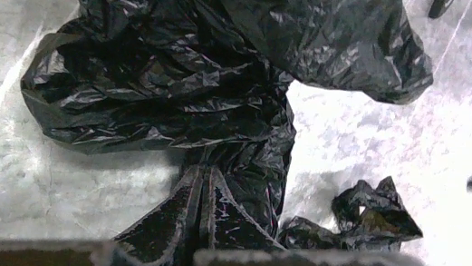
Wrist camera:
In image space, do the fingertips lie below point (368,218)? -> no
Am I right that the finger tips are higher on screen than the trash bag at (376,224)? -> yes
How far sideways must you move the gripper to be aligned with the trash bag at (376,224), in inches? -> 4.6 inches to the right
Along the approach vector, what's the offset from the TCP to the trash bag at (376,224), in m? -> 0.044 meters
